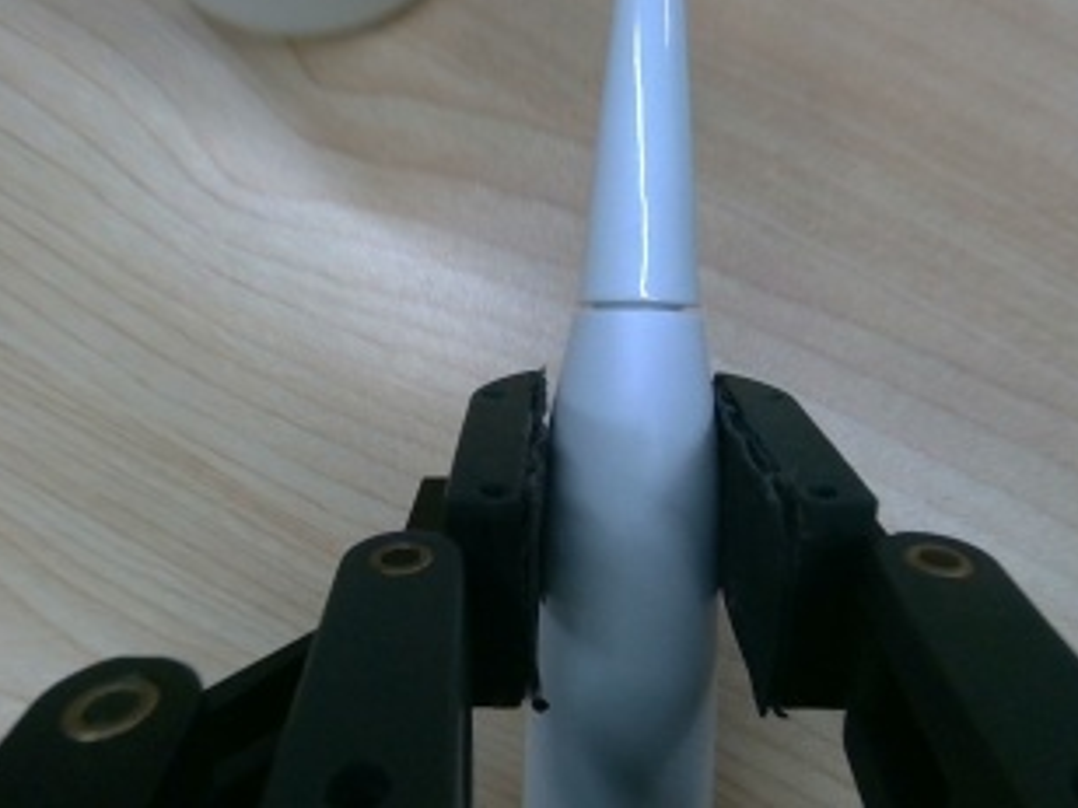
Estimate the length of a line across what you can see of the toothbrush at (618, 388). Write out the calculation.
True size ≈ 1.8 cm
Opposite edges: (561, 387), (708, 390)
Size in pixels = √((708 − 561)² + (390 − 387)²) = 147 px
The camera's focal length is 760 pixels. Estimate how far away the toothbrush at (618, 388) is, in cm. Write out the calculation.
Distance = focal length × true size ÷ size in pixels = 760 × 1.8 ÷ 147 = 9.3 cm
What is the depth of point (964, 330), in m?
0.134
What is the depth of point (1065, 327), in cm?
13.3
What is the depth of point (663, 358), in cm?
8.9
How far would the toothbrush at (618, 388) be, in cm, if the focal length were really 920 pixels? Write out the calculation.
Distance = focal length × true size ÷ size in pixels = 920 × 1.8 ÷ 147 = 11.3 cm
